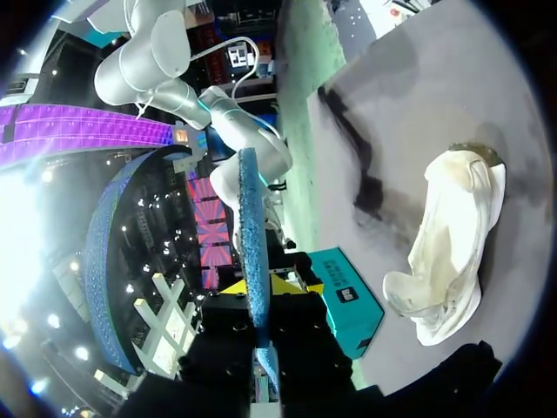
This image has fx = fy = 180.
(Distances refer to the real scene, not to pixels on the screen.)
| distance between the spot at (204,165) and the spot at (392,265) | 714.9 cm |
| camera range to the spot at (392,265) | 34.5 cm |
| real distance the spot at (380,119) to the spot at (350,101) | 14.2 cm |
| distant one of the spot at (350,101), the spot at (129,257) | The spot at (129,257) |
